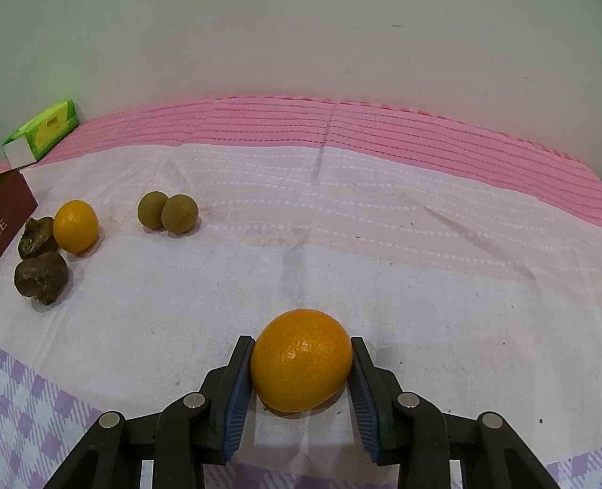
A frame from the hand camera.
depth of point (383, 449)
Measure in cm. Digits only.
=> 5.9
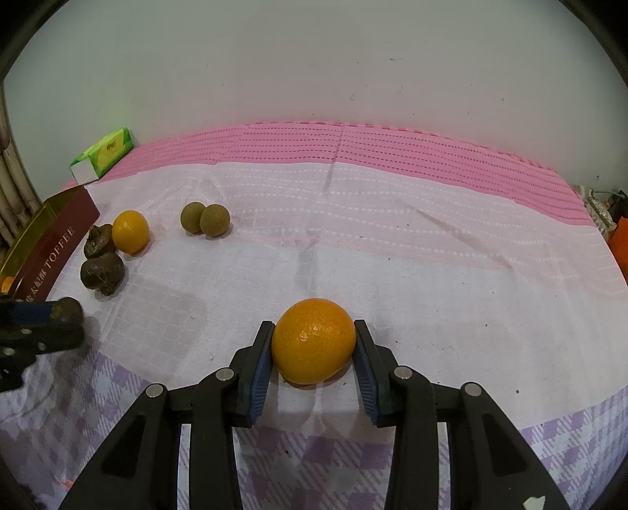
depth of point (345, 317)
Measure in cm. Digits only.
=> 10.4
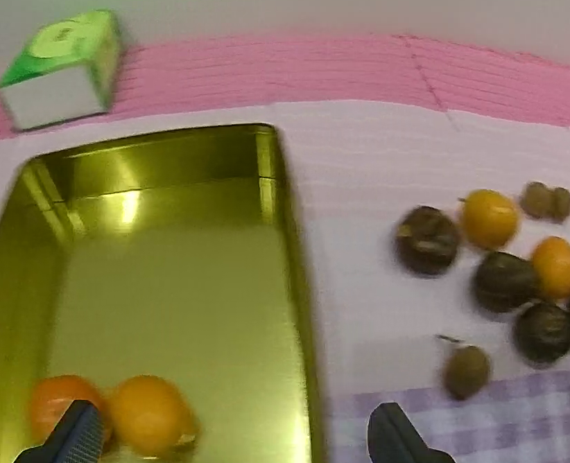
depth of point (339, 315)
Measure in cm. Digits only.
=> 23.3
